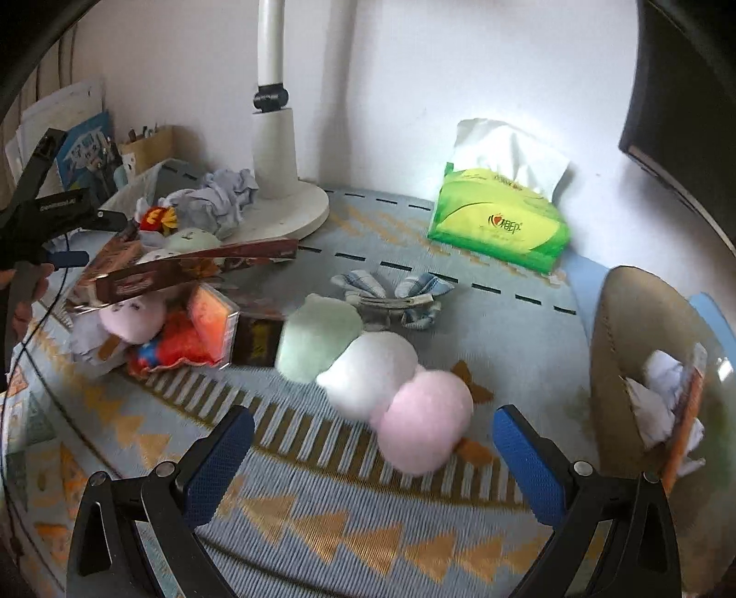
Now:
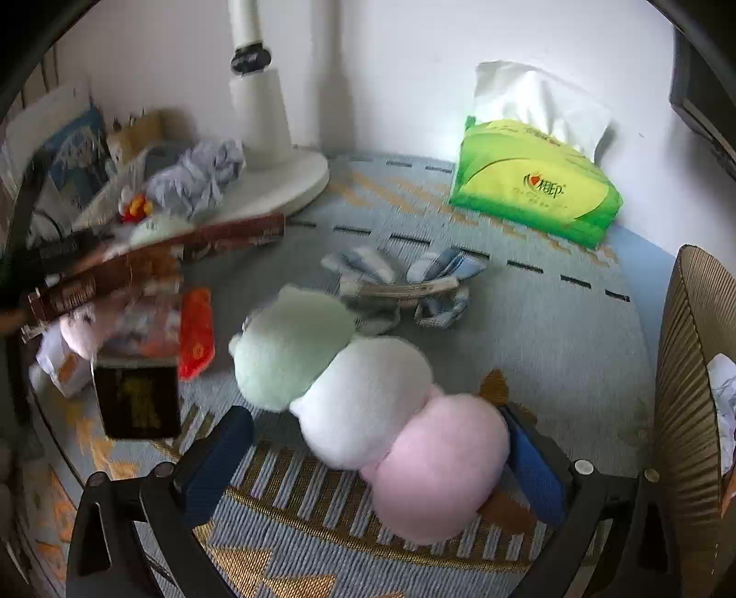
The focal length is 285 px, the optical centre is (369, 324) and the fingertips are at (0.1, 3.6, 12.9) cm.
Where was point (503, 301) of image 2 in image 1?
[467, 313]
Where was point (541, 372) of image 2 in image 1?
[496, 365]
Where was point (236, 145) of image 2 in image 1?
[251, 174]
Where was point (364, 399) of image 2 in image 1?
[373, 369]
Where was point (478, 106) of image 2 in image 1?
[456, 154]
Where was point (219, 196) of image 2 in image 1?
[240, 218]
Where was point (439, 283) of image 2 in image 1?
[419, 298]
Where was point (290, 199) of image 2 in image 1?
[300, 227]
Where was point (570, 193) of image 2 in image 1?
[526, 230]
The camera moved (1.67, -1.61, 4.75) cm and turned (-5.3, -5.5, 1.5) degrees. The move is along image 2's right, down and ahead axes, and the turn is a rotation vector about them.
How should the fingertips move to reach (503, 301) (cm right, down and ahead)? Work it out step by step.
Same point in image 1: (467, 313)
Lens distortion: too large to triangulate
Depth by eye ≈ 15.2 cm
Right of the camera ≈ 7.8 cm
Down from the camera ≈ -1.3 cm
Offset = (right, down, depth) - fingertips = (7.8, -1.3, 15.2) - (0.1, 3.6, 12.9) = (7.7, -4.9, 2.3) cm
If I closed now, would that point be between the fingertips? no
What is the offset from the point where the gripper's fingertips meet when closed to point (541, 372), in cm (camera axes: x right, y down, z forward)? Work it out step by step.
Same point in image 1: (496, 365)
Lens distortion: too large to triangulate
Depth by eye ≈ 12.5 cm
Right of the camera ≈ 8.8 cm
Down from the camera ≈ 2.5 cm
Offset = (right, down, depth) - fingertips = (8.8, 2.5, 12.5) - (0.1, 3.6, 12.9) = (8.7, -1.1, -0.4) cm
If I closed now, would that point be between the fingertips? no
